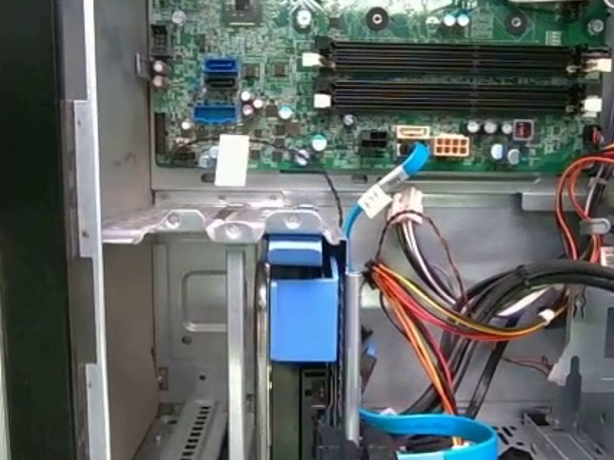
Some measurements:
1. how far away is the spot at (233, 373) from the spot at (439, 243)
(Unit: meters)
0.179 m
2. how far away is the spot at (574, 85) from the spot at (151, 305)
(Unit: meters)
0.261 m
3. how far away is the spot at (168, 390) from the spot at (594, 250)
(Unit: meters)
0.250 m
4. which one closer to camera, the spot at (233, 373) or the spot at (168, 390)?
the spot at (233, 373)
